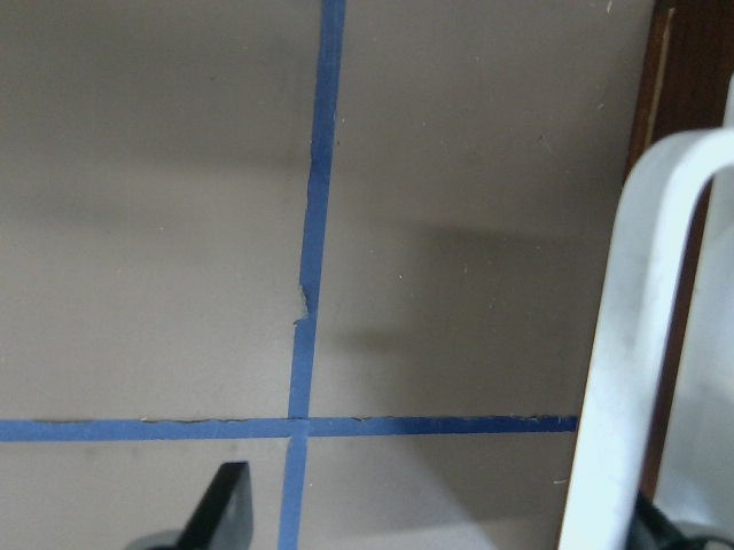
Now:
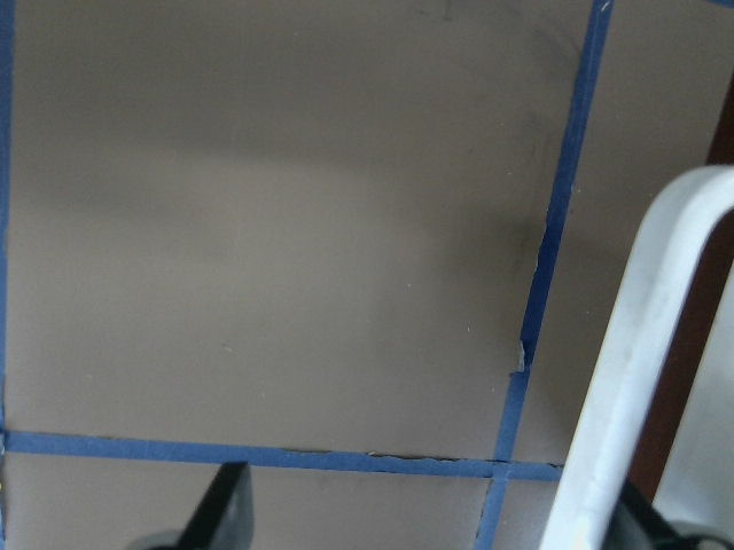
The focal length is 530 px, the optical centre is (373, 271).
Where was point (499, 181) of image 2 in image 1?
[250, 111]
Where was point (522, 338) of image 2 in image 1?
[302, 283]
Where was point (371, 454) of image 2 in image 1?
[144, 420]
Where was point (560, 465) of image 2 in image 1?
[365, 418]
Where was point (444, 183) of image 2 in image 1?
[186, 115]
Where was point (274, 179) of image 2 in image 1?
out of view
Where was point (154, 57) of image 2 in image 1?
out of view
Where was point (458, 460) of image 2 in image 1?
[247, 419]
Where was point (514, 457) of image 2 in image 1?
[312, 413]
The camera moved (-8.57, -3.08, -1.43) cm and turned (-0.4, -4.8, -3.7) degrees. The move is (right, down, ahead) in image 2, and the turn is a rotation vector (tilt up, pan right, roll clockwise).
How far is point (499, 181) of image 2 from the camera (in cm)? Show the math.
Same point in image 1: (250, 111)
Lens distortion: small
Without the rotation = (250, 111) rotated by (0.4, 4.8, 3.7) degrees = (306, 103)
Shift in x = 306 − 499 = -193 px
Pixels from centre = 306 − 373 = -67 px
Depth = (focal length × move right − pixels from centre × move ahead) ÷ shift = (530 × (-8.57) − (-67) × (-1.43)) ÷ (-193) = (-4542.1 − 95.81) ÷ (-193) = -4637.91 ÷ (-193) = 24.0 cm
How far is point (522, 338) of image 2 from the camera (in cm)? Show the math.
Same point in image 1: (302, 283)
Lens distortion: small
Without the rotation = (302, 283) rotated by (0.4, 4.8, 3.7) degrees = (346, 276)
Shift in x = 346 − 522 = -176 px
Pixels from centre = 346 − 373 = -27 px
Depth = (focal length × move right − pixels from centre × move ahead) ÷ shift = (530 × (-8.57) − (-27) × (-1.43)) ÷ (-176) = (-4542.1 − 38.61) ÷ (-176) = -4580.71 ÷ (-176) = 26.0 cm
